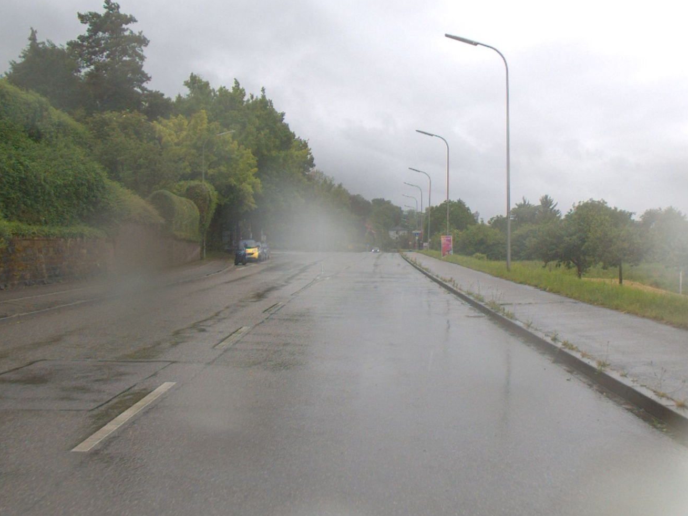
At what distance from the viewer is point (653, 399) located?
795 cm

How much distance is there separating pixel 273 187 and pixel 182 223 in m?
25.7

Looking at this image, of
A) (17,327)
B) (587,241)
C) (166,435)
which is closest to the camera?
(166,435)

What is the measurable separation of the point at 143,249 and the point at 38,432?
29.8 metres

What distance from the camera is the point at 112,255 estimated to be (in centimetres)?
3152

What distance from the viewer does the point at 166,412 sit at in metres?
7.54

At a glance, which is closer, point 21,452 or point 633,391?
point 21,452

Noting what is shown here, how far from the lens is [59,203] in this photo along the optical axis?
27941mm

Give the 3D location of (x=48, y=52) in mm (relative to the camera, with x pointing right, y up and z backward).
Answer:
(-23145, 15324, -67320)

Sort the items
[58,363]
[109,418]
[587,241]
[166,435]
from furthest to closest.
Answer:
[587,241] > [58,363] > [109,418] > [166,435]

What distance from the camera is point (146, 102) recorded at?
6869cm

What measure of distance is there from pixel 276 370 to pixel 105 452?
404cm

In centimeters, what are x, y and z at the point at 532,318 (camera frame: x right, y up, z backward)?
(332, -101, -1486)

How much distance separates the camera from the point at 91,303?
1969cm

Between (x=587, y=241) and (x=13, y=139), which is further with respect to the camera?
(x=587, y=241)

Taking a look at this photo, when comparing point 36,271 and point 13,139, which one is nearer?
point 36,271

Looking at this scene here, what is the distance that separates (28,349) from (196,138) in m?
52.3

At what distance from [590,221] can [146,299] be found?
5600 centimetres

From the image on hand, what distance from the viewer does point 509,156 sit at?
106 ft

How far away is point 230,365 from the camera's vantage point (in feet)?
33.9

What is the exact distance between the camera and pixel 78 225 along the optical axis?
29.5 meters

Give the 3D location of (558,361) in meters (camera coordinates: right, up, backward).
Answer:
(2.76, -1.27, -10.81)

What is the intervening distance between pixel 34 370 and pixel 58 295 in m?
11.6
